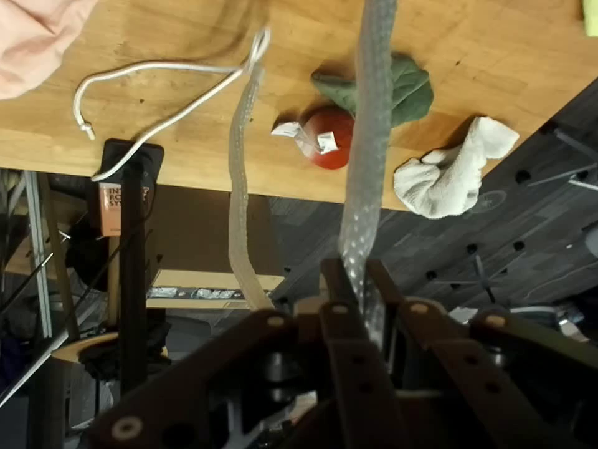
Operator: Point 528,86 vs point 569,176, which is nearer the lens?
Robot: Pretty sure it's point 528,86.
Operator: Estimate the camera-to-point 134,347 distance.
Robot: It's roughly 0.47 meters from the lens.
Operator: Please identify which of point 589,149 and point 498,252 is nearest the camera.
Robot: It's point 589,149.
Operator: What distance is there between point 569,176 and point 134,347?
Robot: They're about 2.80 meters apart.
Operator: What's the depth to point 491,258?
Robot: Its depth is about 3.66 meters.
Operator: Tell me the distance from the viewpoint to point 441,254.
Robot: Somewhere near 3.47 meters.
